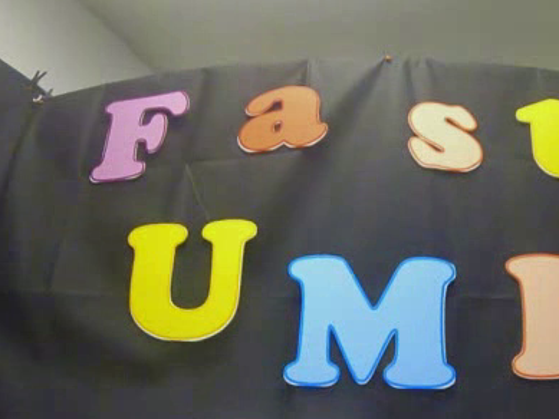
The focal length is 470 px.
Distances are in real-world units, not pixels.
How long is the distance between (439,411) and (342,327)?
267 millimetres

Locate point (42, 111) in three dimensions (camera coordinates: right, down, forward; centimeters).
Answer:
(-76.4, -43.2, 141.1)

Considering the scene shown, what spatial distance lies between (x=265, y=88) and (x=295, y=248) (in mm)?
569

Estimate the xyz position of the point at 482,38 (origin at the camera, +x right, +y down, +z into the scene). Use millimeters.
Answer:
(1062, -1193, 2321)

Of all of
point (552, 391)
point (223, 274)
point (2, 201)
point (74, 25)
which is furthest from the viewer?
point (74, 25)

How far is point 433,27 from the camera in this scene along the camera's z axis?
235.1cm

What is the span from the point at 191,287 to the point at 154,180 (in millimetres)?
360

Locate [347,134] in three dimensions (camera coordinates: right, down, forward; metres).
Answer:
(0.158, -0.217, 1.135)

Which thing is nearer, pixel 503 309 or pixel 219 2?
pixel 503 309

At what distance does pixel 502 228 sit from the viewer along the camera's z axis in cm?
94.6

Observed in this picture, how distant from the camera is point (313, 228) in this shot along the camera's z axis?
1.013m

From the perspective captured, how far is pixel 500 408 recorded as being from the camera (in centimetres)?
74.8

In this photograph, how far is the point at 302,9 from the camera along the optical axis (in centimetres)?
240.7

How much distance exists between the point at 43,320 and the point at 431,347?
895 millimetres

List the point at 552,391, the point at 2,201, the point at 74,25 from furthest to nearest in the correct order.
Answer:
1. the point at 74,25
2. the point at 2,201
3. the point at 552,391

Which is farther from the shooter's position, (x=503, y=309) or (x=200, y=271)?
(x=200, y=271)

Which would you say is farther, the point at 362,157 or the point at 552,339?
the point at 362,157

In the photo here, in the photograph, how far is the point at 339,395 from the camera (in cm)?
82.1

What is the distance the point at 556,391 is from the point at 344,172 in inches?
27.70

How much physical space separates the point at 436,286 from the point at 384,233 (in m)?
0.169

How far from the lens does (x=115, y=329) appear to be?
0.983 m

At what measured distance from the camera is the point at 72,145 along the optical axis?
51.05 inches

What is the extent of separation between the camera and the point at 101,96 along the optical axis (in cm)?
139.0
